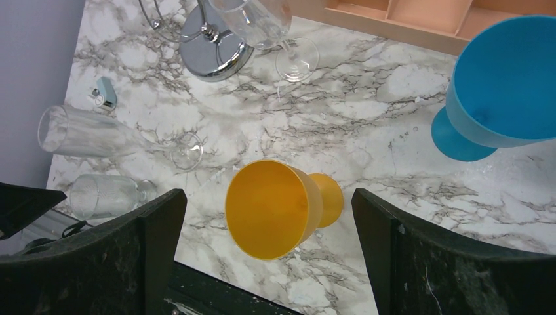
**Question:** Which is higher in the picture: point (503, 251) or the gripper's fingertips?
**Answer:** the gripper's fingertips

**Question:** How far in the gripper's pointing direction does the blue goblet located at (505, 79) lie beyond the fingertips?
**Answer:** 10.7 cm

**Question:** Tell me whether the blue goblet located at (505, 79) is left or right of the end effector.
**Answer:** right

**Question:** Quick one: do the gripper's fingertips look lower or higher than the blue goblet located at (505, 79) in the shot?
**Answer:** lower

